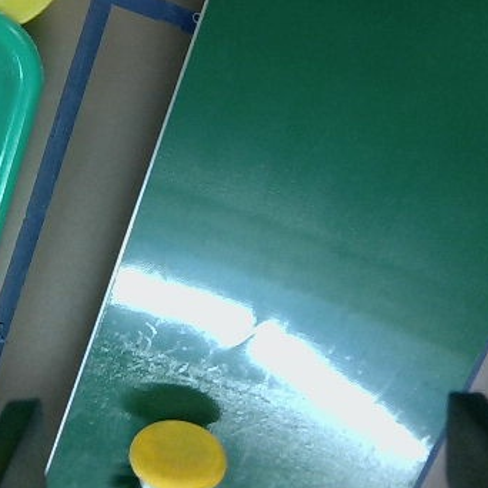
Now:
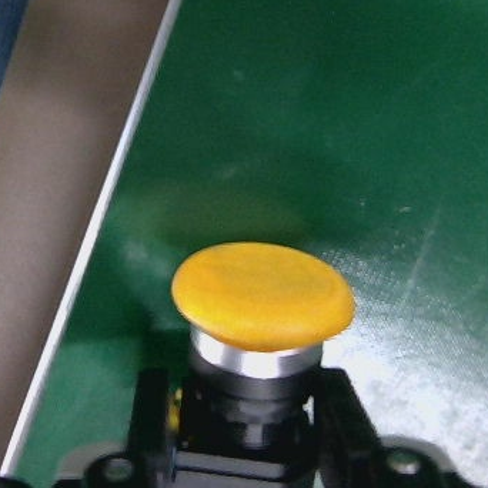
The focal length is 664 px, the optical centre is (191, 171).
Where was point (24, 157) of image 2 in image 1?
[76, 211]
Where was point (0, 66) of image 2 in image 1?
[60, 153]
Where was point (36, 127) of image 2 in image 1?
[83, 191]
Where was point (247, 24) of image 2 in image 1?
[201, 146]
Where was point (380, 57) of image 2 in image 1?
[277, 163]
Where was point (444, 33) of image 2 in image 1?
[313, 149]
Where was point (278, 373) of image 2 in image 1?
moved
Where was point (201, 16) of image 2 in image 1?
[175, 142]
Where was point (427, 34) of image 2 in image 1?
[303, 150]
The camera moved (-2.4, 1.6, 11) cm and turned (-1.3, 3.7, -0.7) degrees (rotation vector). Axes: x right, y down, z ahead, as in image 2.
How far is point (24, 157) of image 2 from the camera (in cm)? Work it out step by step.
Match in image 1: (76, 211)
Lens distortion: small
With the camera's turn undone = (76, 211) rotated by (1.3, -3.7, 0.7) degrees = (31, 195)
Shift in y = 195 − 157 = 38 px
Pixels from centre = 195 − 171 = 24 px
Depth = (focal length × move down − pixels from centre × move ahead) / shift = (664 × 1.6 − 24 × 11) / 38 = (1062.4 − 264) / 38 = 798.4 / 38 = 21.0 cm
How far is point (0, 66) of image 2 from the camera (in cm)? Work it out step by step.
Match in image 1: (60, 153)
Lens distortion: small
With the camera's turn undone = (60, 153) rotated by (1.3, -3.7, 0.7) degrees = (15, 136)
Shift in y = 136 − 66 = 70 px
Pixels from centre = 136 − 171 = -35 px
Depth = (focal length × move down − pixels from centre × move ahead) / shift = (664 × 1.6 − (-35) × 11) / 70 = (1062.4 − (-385)) / 70 = 1447.4 / 70 = 20.7 cm
